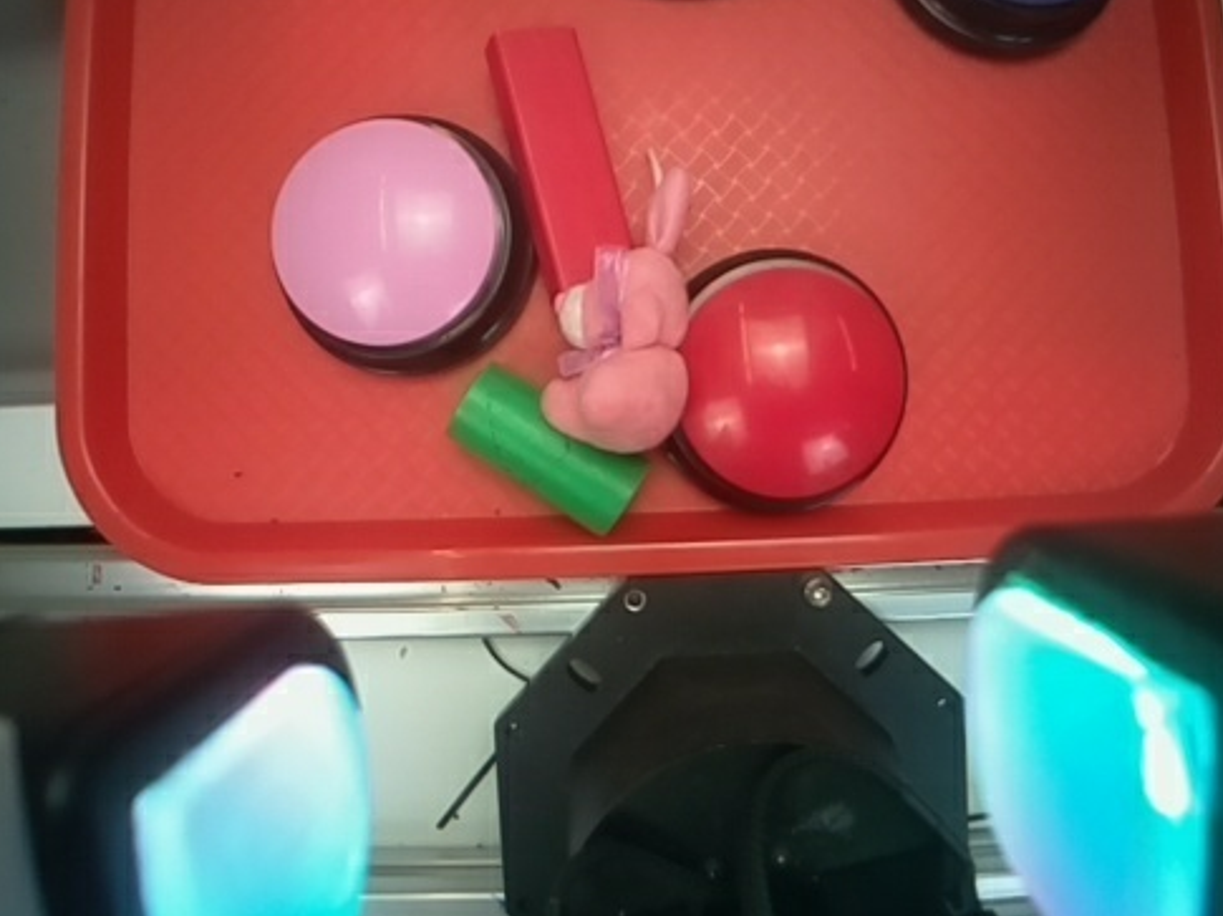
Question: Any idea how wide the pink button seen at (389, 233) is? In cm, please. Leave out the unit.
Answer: 7.6

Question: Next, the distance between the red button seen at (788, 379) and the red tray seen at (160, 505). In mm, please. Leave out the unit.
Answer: 214

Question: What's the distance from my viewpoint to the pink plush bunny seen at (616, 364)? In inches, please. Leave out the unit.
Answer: 9.0

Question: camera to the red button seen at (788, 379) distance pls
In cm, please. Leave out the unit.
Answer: 25.1

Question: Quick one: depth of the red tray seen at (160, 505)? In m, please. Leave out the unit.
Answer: 0.274

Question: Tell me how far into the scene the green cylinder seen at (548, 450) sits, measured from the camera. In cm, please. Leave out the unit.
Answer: 25.3

